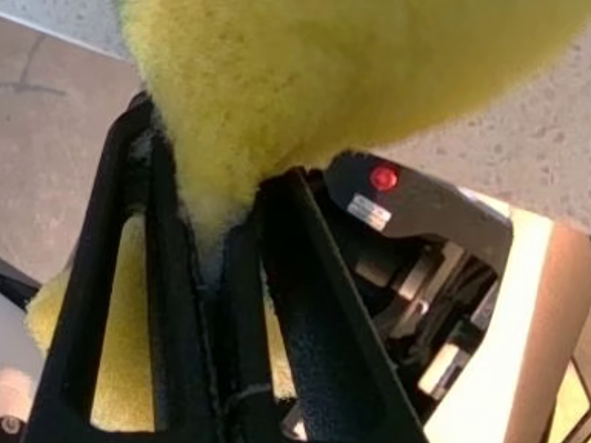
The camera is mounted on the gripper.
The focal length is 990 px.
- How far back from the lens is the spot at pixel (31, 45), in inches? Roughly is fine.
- 58 in
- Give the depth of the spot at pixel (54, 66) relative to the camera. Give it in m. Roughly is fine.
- 1.46 m
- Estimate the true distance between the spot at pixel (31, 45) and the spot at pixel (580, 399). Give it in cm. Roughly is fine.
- 89 cm
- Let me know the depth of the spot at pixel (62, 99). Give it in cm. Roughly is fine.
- 148 cm
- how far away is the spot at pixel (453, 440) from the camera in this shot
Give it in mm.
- 1109 mm
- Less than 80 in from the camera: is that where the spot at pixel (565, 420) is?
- yes
